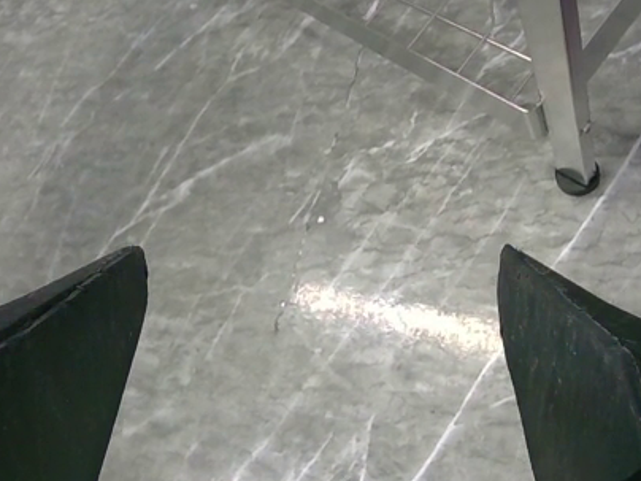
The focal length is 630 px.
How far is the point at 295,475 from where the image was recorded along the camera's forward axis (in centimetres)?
36.0

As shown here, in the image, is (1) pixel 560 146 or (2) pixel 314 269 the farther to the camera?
(2) pixel 314 269

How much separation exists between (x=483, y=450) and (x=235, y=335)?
0.550 feet

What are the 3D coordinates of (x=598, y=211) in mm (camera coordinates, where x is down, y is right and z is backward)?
(-16, 151, -332)

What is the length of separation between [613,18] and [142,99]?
0.377m

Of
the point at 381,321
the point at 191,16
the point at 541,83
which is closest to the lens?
the point at 541,83

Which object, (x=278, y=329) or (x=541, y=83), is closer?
(x=541, y=83)

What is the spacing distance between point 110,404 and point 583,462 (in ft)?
0.294

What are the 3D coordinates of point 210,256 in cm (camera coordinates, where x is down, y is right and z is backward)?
(1.0, -7.6, -43.7)

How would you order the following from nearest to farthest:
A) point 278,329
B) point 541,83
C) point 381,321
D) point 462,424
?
point 541,83 → point 462,424 → point 381,321 → point 278,329

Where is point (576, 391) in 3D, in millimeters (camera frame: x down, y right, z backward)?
(23, 39, -96)

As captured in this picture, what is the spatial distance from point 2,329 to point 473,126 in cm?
33.0

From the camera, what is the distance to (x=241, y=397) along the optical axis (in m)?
0.390

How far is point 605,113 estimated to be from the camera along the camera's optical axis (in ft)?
1.139

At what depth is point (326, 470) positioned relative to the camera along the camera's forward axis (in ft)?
1.157

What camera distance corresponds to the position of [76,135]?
0.544 meters

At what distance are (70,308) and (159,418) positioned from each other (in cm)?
32.2

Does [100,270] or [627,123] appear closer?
[100,270]

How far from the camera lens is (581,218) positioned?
13.18 inches

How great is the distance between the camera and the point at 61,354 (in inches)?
4.27

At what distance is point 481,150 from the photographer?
14.71 inches

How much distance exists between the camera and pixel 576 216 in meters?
0.336

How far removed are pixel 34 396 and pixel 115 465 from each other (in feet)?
1.141
